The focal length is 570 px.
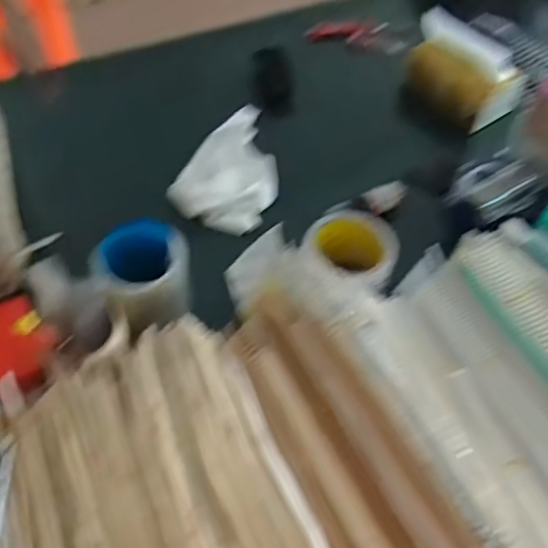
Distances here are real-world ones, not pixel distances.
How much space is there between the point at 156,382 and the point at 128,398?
2.9 centimetres

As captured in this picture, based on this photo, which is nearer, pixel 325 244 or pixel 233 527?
pixel 233 527

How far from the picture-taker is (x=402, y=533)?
1.515 feet

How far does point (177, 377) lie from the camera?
0.53m

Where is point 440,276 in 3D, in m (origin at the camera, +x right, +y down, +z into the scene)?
(0.180, 0.003, 0.616)

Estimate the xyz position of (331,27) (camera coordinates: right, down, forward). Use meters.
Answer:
(0.099, -0.426, 0.980)

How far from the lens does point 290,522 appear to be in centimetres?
45.4

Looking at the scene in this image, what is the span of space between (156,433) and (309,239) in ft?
0.85

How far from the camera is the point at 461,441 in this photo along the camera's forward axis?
0.50m

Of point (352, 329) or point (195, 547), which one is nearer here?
point (195, 547)

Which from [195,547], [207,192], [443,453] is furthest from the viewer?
[207,192]

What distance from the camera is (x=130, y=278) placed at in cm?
58.6

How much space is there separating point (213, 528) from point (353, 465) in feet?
0.42

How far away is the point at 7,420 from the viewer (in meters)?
0.50

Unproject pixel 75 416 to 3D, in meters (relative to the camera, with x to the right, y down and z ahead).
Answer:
(-0.177, 0.127, 0.507)

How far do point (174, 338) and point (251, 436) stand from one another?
0.406ft

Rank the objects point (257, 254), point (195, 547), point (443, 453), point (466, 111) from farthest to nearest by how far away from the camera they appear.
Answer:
point (466, 111) > point (257, 254) > point (443, 453) > point (195, 547)

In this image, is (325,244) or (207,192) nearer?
(325,244)

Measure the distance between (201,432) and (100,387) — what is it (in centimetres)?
10.5

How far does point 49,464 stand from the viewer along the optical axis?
481 mm

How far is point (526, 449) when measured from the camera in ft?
1.66

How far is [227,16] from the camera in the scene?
2.19m

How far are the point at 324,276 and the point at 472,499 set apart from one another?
0.25 meters
